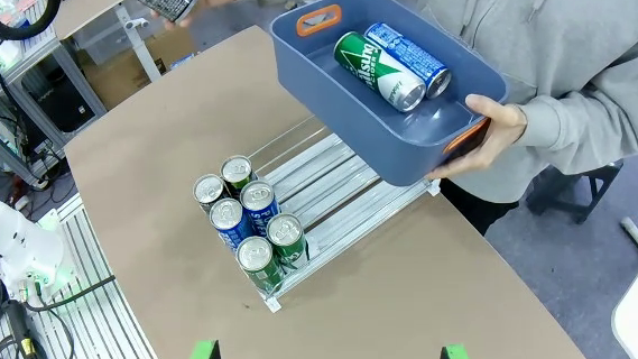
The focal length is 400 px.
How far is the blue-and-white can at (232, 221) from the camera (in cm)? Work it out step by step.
Real size ~ 4.7 cm
Opposite edges: (218, 231), (244, 214)
Size in pixels = sqrt((244 - 218)**2 + (231 - 214)**2) = 31 px
Depth = focal length * real size / size in pixels = 400 * 4.7 / 31 = 60.6 cm
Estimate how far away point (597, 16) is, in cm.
36.4
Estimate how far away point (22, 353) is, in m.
0.747
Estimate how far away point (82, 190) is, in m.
0.797
